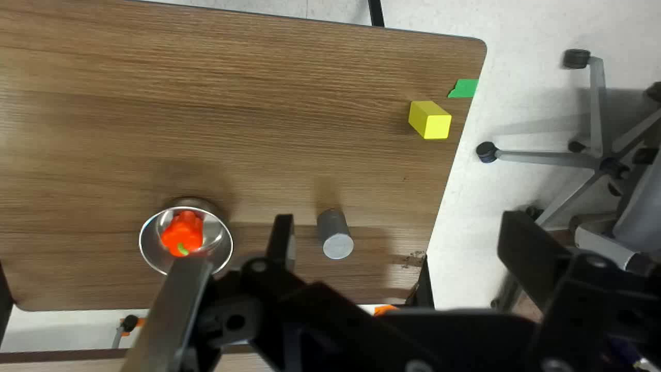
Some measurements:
Of the spot at pixel (421, 325) and the spot at pixel (579, 114), nearest the camera position is the spot at pixel (421, 325).
From the lens, the spot at pixel (78, 272) is about 562 millimeters away.
The picture puts the spot at pixel (360, 139) at a depth of 523 millimeters.
The distance from the spot at pixel (78, 272) to the spot at pixel (367, 223) is 438 millimeters.
In camera coordinates, the spot at pixel (89, 217) has a depth of 520 millimeters.
Comparing the spot at pixel (367, 223) and the spot at pixel (343, 25), the smaller distance from the camera belongs to the spot at pixel (343, 25).
The real-world distance between the spot at pixel (360, 139) and the spot at pixel (579, 114) is approximately 1179 millimeters.
